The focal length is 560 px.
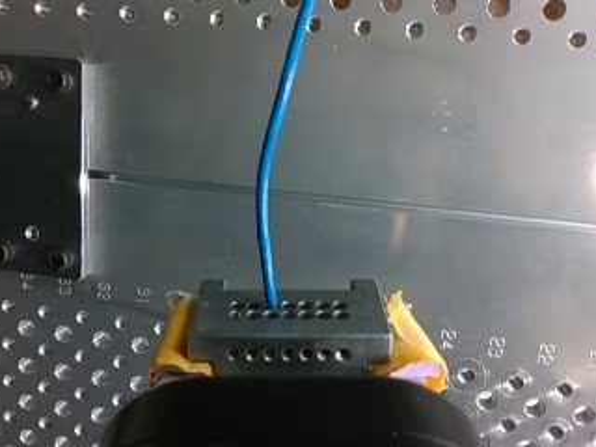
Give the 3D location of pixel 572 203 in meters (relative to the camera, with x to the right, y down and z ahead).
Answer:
(0.109, -0.008, 0.227)

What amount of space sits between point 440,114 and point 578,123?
0.169 feet

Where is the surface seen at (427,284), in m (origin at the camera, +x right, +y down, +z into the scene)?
(0.055, 0.026, 0.241)

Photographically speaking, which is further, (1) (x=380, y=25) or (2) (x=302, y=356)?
(1) (x=380, y=25)

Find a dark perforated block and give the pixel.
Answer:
(291, 326)

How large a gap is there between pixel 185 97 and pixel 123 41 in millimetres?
35

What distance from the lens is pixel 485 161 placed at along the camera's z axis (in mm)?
229

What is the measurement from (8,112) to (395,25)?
0.569 ft

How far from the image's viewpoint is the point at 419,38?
22.5cm

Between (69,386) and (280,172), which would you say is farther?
(69,386)

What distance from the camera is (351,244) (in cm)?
24.3

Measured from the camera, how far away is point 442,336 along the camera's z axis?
0.801 ft

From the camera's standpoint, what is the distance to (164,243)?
255 mm

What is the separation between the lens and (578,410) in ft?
0.791

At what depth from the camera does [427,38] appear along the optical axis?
22.5 centimetres

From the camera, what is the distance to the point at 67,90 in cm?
24.4

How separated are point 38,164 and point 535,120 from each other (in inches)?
8.40

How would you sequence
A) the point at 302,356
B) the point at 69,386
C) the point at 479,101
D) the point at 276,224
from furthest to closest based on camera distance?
the point at 69,386, the point at 276,224, the point at 479,101, the point at 302,356
